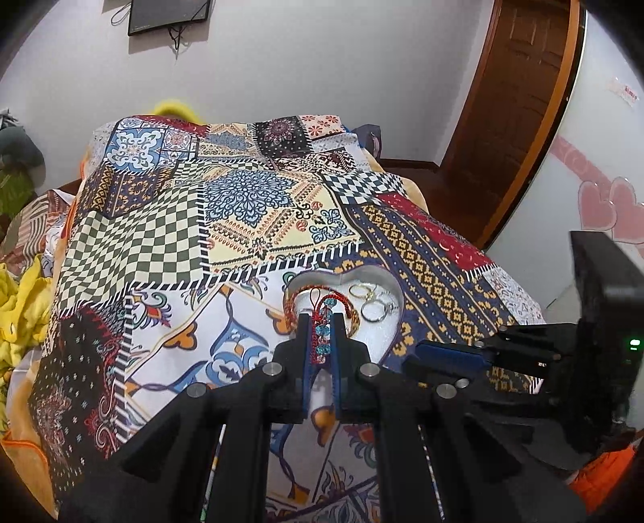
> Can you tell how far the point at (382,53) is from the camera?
It's roughly 1107 millimetres from the lens.
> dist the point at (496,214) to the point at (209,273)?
Straight line: 1262 millimetres.
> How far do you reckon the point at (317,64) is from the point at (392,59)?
Estimated: 517 millimetres.
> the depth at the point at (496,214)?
I'd say 997 millimetres.
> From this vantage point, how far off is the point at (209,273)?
Close to 226 millimetres.
